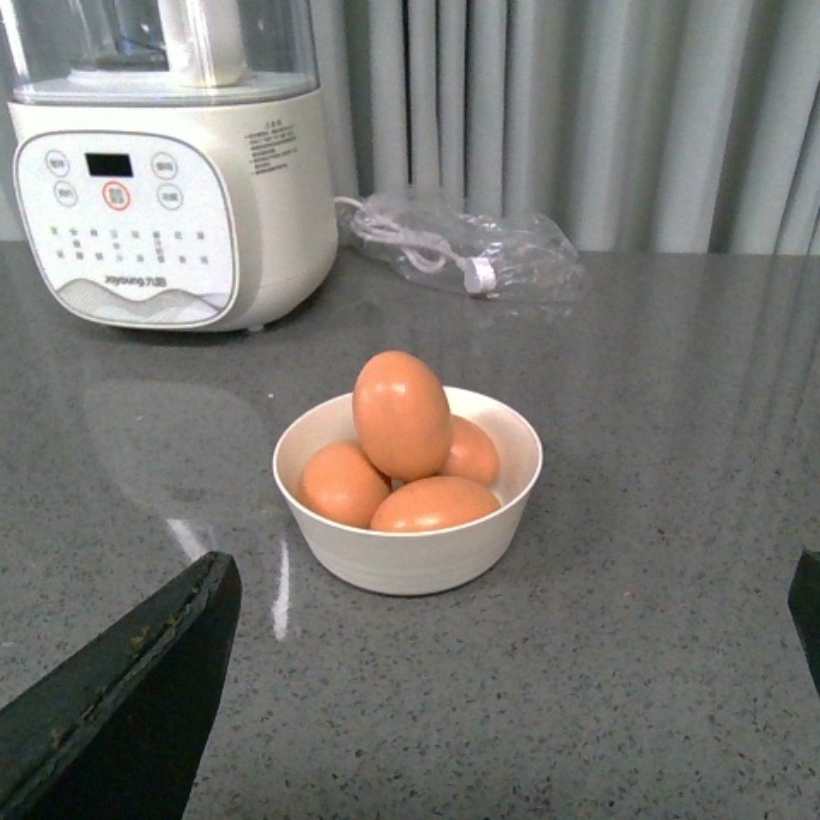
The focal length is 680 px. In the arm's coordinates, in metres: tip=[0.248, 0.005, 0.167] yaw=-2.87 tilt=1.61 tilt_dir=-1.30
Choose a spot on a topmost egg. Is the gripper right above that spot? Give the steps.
Topmost egg: pixel (402, 414)
Spot straight below the gripper: below the picture
Gap right in the picture ≈ -0.029 m
Gap up in the picture ≈ 0.178 m
Picture right, in the arm's axes = (cos(yaw), sin(yaw)) = (cos(-2.87), sin(-2.87)) = (-0.963, -0.268)
Picture up, in the arm's axes = (-sin(yaw), cos(yaw)) = (0.268, -0.963)
Move = gap right · picture right + gap up · picture up = -0.029 · (-0.963, -0.268) + 0.178 · (0.268, -0.963) = (0.076, -0.164) m
Goal = tip + move = (0.248, 0.005) + (0.076, -0.164) = (0.324, -0.159) m
Distance to move = √(0.076² + (-0.164)²) = 0.181 m
Lined up (within 0.02 m)? 0.181 ≥ 0.02, so no
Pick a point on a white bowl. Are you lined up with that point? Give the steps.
White bowl: pixel (414, 556)
Spot straight below the gripper: below the picture
Gap right in the picture ≈ -0.023 m
Gap up in the picture ≈ 0.132 m
Picture right, in the arm's axes = (cos(yaw), sin(yaw)) = (cos(-2.87), sin(-2.87)) = (-0.963, -0.268)
Picture up, in the arm's axes = (-sin(yaw), cos(yaw)) = (0.268, -0.963)
Move = gap right · picture right + gap up · picture up = -0.023 · (-0.963, -0.268) + 0.132 · (0.268, -0.963) = (0.058, -0.121) m
Goal = tip + move = (0.248, 0.005) + (0.058, -0.121) = (0.306, -0.116) m
Distance to move = √(0.058² + (-0.121)²) = 0.134 m
Lined up (within 0.02 m)? 0.134 ≥ 0.02, so no
